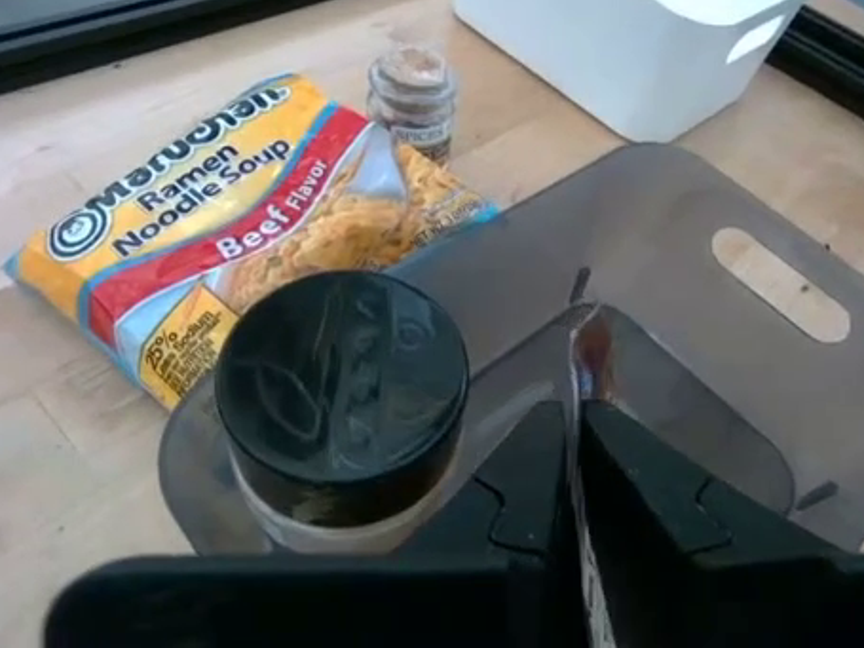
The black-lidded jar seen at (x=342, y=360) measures 40 mm across.
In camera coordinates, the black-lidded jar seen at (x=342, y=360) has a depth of 107 mm.
